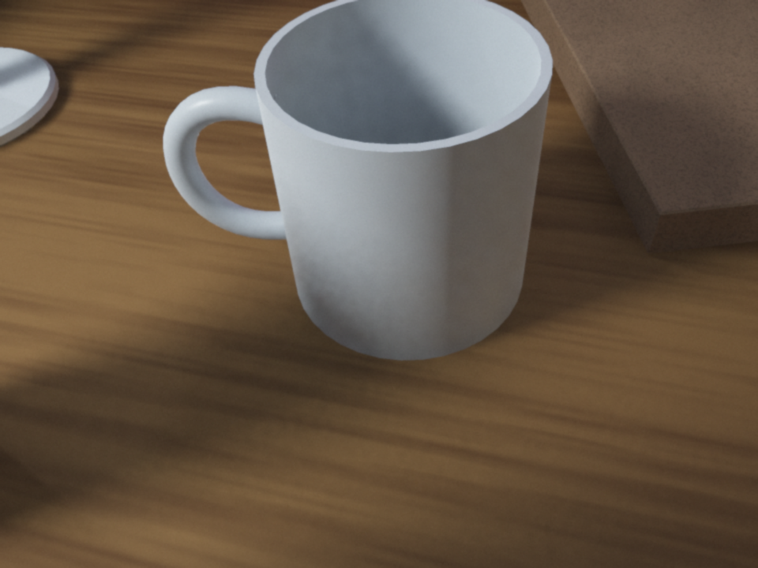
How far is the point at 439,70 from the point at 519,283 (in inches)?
3.02

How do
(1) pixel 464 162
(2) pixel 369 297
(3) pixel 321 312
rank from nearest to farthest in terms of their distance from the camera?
(1) pixel 464 162
(2) pixel 369 297
(3) pixel 321 312

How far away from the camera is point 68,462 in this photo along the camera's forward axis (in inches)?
8.60

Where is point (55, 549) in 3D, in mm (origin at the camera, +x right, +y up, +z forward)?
(-89, -73, 201)

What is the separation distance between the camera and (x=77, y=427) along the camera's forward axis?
0.227 meters

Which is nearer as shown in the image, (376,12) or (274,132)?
(274,132)

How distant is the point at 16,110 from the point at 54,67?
0.050 metres

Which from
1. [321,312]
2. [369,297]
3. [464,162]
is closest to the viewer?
[464,162]

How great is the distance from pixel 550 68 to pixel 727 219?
102 millimetres

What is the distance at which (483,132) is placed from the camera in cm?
17.7

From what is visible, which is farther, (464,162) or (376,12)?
(376,12)

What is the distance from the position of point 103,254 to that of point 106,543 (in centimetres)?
11.7

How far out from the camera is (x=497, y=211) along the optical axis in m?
0.200

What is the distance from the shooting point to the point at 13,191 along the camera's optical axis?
306 millimetres

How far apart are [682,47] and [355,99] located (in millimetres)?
159

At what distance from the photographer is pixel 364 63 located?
9.54 inches

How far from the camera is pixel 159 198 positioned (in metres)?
0.298

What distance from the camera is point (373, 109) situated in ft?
0.841

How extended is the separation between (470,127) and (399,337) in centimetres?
8.0

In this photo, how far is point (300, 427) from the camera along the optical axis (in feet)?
0.730

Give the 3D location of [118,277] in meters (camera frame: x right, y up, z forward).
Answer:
(-0.097, 0.002, 0.269)

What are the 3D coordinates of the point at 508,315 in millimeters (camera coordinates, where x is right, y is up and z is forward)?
(44, -11, 247)
